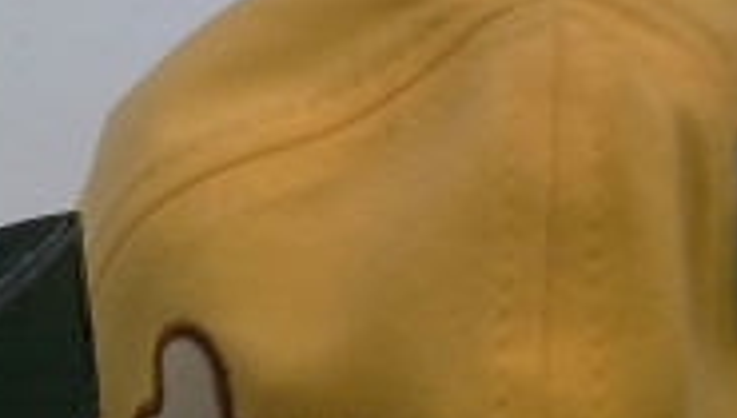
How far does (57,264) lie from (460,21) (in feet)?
0.214

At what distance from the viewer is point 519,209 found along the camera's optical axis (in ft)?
0.349

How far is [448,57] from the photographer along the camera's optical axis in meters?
0.121

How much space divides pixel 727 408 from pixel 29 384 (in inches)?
2.98

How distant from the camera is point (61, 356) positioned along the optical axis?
0.286 ft

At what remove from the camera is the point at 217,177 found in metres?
0.115

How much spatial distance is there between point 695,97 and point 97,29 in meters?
0.234

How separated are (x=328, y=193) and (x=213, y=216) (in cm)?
1.7

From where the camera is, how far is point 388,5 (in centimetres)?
12.8

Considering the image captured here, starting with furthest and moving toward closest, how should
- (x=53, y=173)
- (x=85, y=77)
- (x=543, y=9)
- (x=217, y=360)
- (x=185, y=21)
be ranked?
(x=185, y=21)
(x=85, y=77)
(x=53, y=173)
(x=543, y=9)
(x=217, y=360)

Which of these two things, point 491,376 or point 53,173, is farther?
point 53,173

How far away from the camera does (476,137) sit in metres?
0.111

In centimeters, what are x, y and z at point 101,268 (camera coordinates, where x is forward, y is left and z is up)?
(11.7, 3.6, -0.8)

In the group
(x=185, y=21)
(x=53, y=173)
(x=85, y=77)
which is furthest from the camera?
(x=185, y=21)

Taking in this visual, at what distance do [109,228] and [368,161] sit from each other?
3.6 centimetres

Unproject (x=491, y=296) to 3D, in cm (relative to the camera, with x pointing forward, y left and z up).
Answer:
(10.4, -1.5, -1.1)

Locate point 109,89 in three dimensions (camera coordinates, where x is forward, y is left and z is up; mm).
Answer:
(281, 84, 39)

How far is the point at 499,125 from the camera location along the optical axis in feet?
0.361

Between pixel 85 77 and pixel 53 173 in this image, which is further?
pixel 85 77

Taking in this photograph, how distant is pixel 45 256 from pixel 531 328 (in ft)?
0.180

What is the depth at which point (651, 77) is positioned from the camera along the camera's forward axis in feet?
0.377

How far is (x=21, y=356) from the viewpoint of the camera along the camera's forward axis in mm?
80

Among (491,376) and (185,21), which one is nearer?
(491,376)
